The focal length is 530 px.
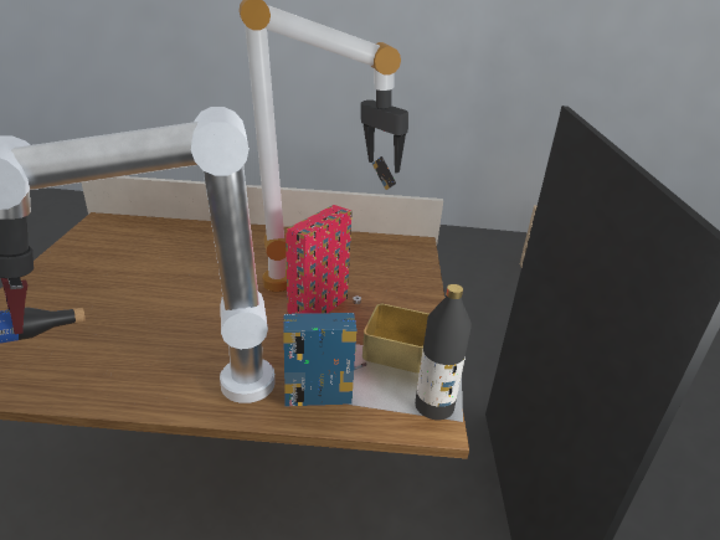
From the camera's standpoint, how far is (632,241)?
3.788 ft

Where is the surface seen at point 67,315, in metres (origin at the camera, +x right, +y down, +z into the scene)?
(-0.577, 0.091, 1.029)

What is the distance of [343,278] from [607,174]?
725 millimetres

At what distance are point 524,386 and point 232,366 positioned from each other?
1109mm

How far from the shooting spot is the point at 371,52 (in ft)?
4.125

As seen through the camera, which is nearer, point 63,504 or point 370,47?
point 370,47

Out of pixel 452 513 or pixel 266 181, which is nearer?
pixel 266 181

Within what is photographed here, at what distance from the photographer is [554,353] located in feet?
5.154

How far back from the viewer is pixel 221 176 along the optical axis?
0.903 meters

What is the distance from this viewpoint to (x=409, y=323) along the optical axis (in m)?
1.374

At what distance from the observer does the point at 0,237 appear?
883 mm

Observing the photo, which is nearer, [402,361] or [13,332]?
[13,332]

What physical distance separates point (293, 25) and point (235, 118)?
426mm

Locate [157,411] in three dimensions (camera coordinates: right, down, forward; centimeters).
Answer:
(-43.2, 30.2, 111.5)

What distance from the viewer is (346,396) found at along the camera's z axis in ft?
3.778

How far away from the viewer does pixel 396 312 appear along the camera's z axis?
4.491 ft

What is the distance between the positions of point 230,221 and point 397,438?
0.556 m

